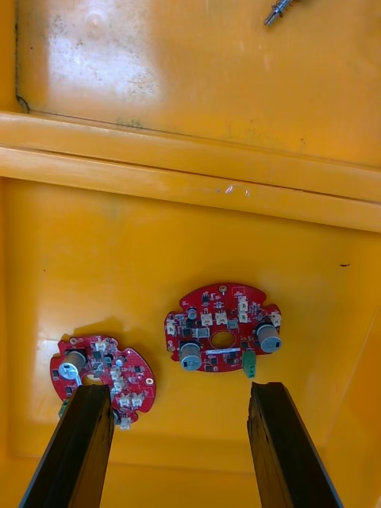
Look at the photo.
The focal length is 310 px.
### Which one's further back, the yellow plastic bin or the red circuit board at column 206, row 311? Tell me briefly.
The red circuit board is further away.

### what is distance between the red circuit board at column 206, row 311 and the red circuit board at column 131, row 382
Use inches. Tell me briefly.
Roughly 3.5 in in a straight line.

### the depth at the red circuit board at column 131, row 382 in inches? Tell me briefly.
Looks like 10.1 in.

